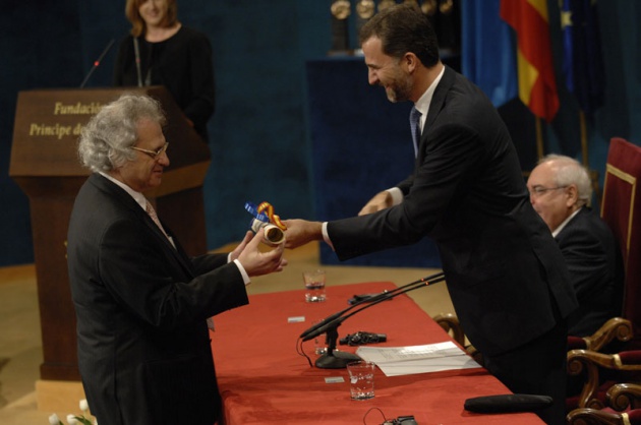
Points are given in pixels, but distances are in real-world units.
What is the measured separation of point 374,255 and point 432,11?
1.94 metres

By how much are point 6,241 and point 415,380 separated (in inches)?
475

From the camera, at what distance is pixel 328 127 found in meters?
15.7

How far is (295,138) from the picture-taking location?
59.9 ft

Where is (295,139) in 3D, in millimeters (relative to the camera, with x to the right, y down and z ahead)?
(-222, -647, 18266)

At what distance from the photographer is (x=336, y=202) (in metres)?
15.9

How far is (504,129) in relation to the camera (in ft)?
20.6

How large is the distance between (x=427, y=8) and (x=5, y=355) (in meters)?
4.37

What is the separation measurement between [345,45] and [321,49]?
1.64 metres

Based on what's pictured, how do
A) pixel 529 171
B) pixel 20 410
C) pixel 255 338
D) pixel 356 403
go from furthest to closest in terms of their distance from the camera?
pixel 529 171
pixel 20 410
pixel 255 338
pixel 356 403

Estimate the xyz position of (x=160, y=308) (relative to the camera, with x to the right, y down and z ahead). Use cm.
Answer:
(-44, 27, 570)

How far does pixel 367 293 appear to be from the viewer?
26.7 feet

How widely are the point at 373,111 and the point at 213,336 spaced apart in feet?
26.9

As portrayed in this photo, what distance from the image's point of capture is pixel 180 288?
5867mm

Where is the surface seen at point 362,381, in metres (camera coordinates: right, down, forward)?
(0.12, 0.48, 5.79)

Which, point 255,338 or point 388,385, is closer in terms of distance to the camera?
point 388,385

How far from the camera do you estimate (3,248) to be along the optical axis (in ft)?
58.0

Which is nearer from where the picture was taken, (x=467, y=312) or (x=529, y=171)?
(x=467, y=312)

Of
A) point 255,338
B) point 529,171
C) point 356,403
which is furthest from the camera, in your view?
point 529,171

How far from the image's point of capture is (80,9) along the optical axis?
17.9m

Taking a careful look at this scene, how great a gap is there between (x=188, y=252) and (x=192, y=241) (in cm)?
20

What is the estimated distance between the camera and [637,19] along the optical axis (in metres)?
13.4
